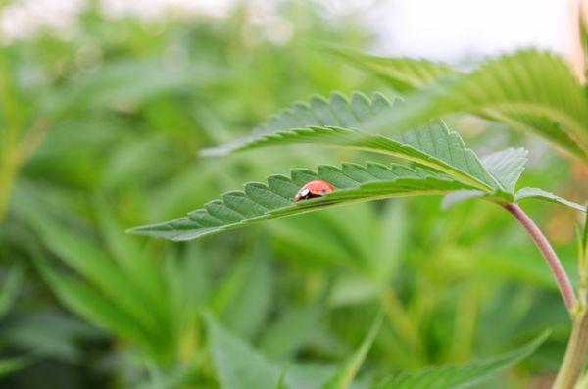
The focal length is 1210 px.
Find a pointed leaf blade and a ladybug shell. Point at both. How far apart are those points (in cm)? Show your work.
Pointed leaf blade: at (284, 195), depth ~ 21.9 cm
Ladybug shell: at (314, 190), depth ~ 22.5 cm
Difference in the image plane ~ 0.6 cm
Depth difference = 22.5 - 21.9 = 0.6 cm
Distance = sqrt(difference in the image plane**2 + depth difference**2) = sqrt(0.6**2 + 0.6**2) = 0.8 cm
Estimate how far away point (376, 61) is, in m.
0.253
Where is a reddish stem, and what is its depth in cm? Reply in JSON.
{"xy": [546, 255], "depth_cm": 22.1}
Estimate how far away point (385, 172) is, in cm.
21.4
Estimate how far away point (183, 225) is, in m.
0.217
